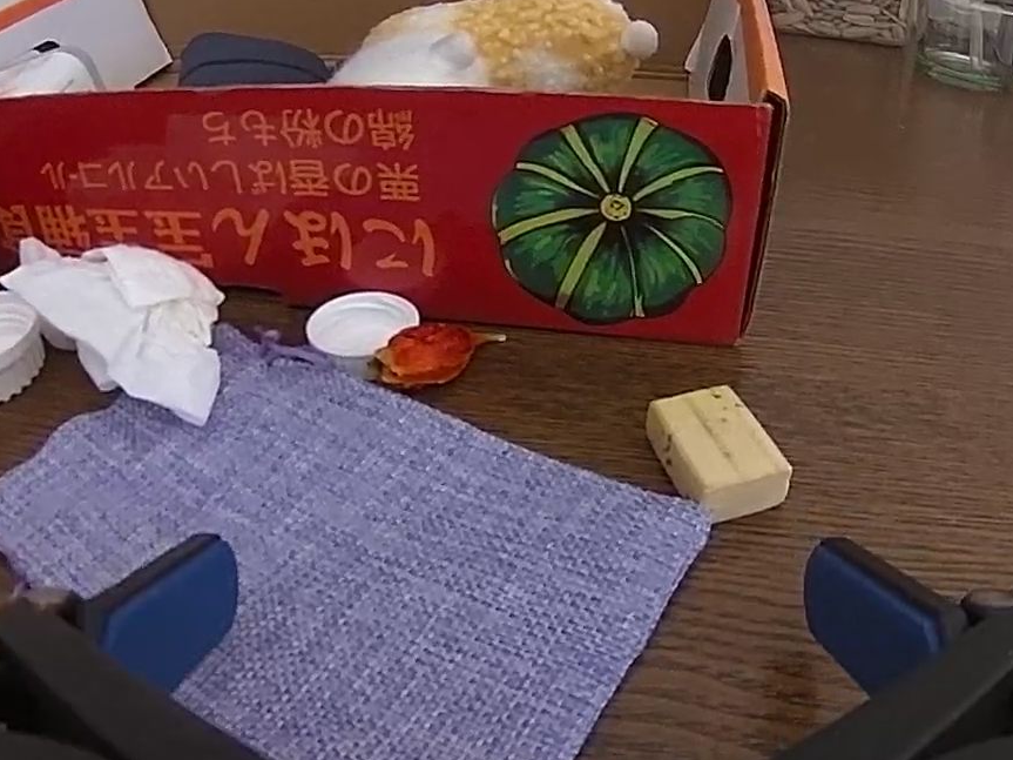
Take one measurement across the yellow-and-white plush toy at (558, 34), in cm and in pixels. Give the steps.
Actual size ≈ 10.1 cm
Opposite edges: (374, 28), (658, 38)
Size in the image = √((658 − 374)² + (38 − 28)²) = 284 px
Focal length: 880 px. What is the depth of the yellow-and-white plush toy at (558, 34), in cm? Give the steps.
Depth = focal length × actual size / size in the image = 880 × 10.1 / 284 = 31.3 cm
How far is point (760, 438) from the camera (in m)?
0.186
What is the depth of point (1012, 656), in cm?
7.3
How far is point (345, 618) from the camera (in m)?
0.157
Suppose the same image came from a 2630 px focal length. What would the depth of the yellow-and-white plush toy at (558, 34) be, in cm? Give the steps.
Depth = focal length × actual size / size in the image = 2630 × 10.1 / 284 = 93.5 cm
